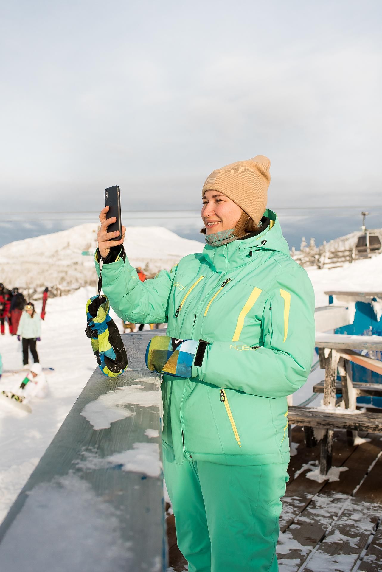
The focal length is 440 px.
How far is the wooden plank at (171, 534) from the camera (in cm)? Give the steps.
Endpoints: (169, 514), (172, 547)
Actual span ≈ 25.2 cm
Span in the image = √((172 − 169)² + (547 − 514)²) = 33 px
Depth = focal length × actual span / span in the image = 440 × 25.2 / 33 = 336.0 cm
